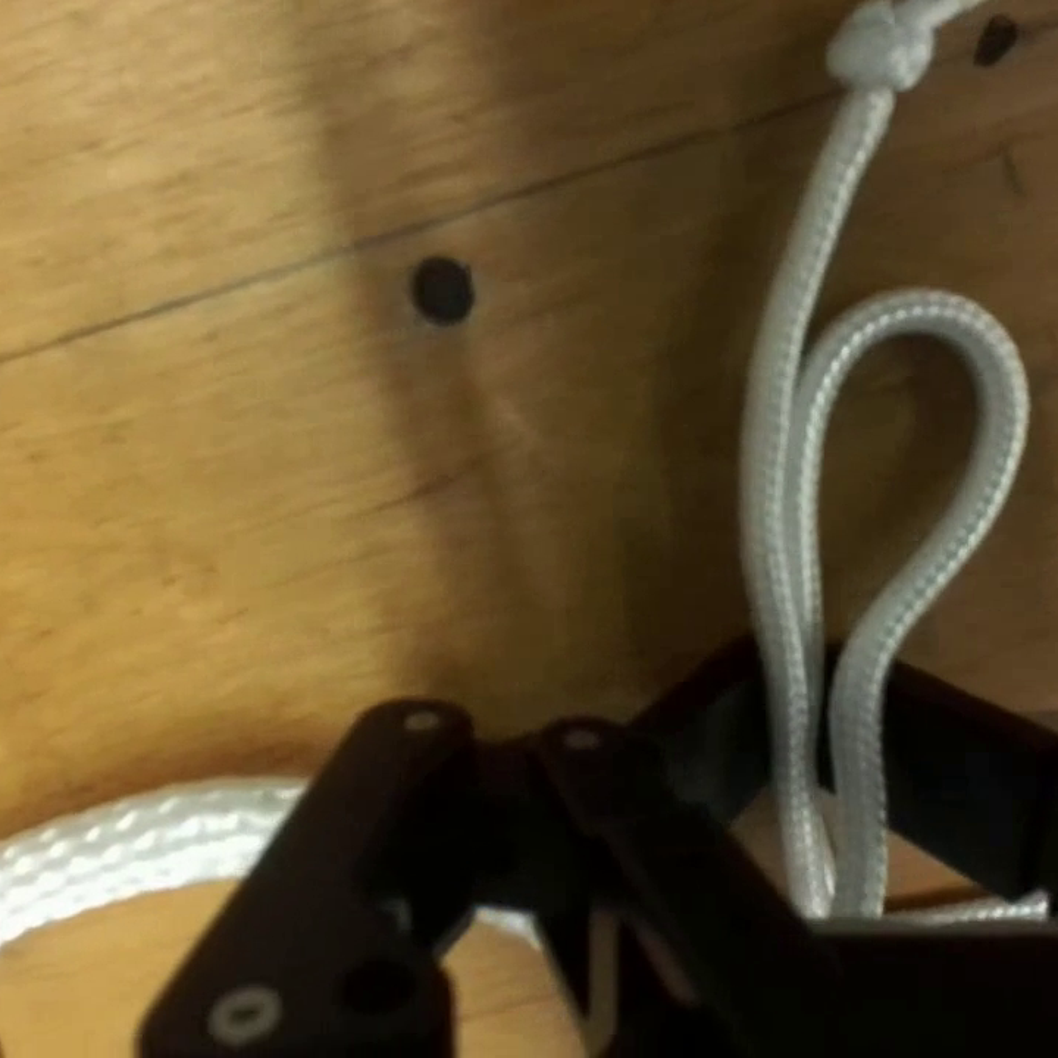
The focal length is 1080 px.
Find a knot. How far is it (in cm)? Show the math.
Pixel: (879, 53)
Endpoints: (832, 41), (932, 49)
Size in the image = √((932 - 832)² + (49 - 41)²) = 100 px
Real size ≈ 1.2 cm
Depth = focal length × real size / size in the image = 1080 × 1.2 / 100 = 13.0 cm
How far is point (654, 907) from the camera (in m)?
0.09
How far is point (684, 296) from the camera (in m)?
0.15
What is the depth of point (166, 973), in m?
0.18
